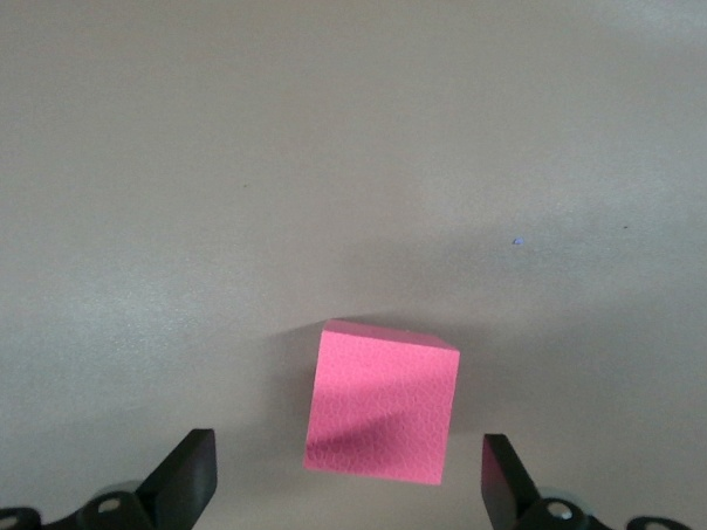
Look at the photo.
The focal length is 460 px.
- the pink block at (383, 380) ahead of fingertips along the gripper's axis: 3.1 centimetres
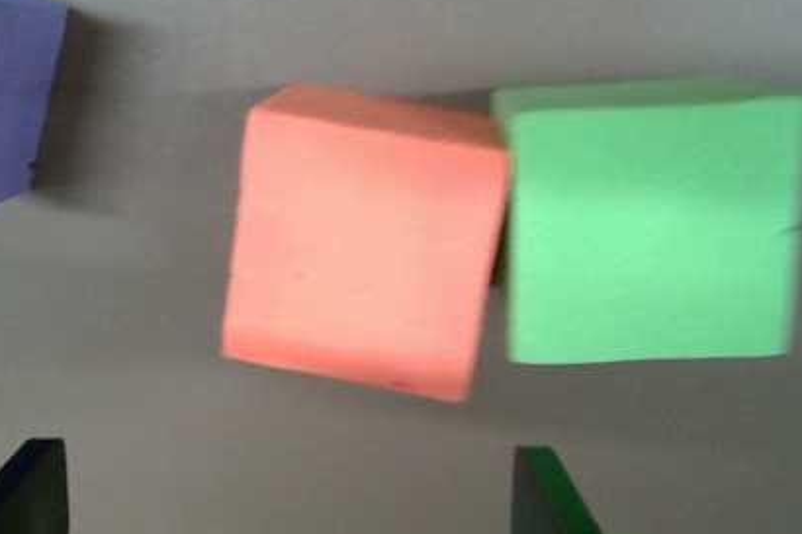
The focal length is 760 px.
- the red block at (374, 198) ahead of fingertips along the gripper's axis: 0.9 centimetres
